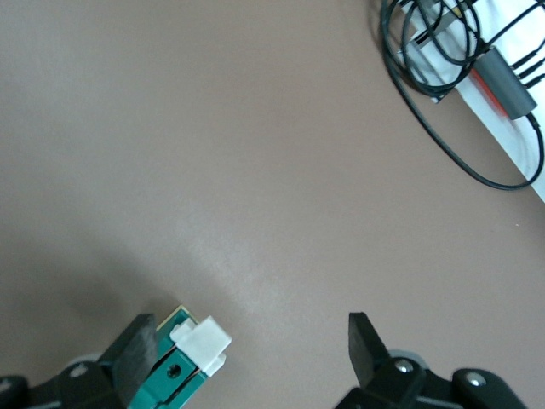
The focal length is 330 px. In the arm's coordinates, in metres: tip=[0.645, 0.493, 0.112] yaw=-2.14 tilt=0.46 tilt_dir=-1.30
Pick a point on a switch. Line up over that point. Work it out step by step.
Switch: pixel (174, 375)
Where the gripper would land: (217, 307)
Error right in the image ≈ -0.033 m
Error up in the image ≈ -0.038 m
Image right, in the arm's axes = (cos(yaw), sin(yaw)) = (cos(-2.14), sin(-2.14)) = (-0.539, -0.842)
Image up, in the arm's axes = (-sin(yaw), cos(yaw)) = (0.842, -0.539)
Move = error right × image right + error up × image up = -0.033 × (-0.539, -0.842) + (-0.038) × (0.842, -0.539) = (-0.014, 0.048) m
New position = tip + move = (0.645, 0.493) + (-0.014, 0.048) = (0.631, 0.541) m
Length of the move = √((-0.014)² + 0.048²) = 0.050 m
Lined up to begin with (within 0.02 m)? 0.050 ≥ 0.02, so no
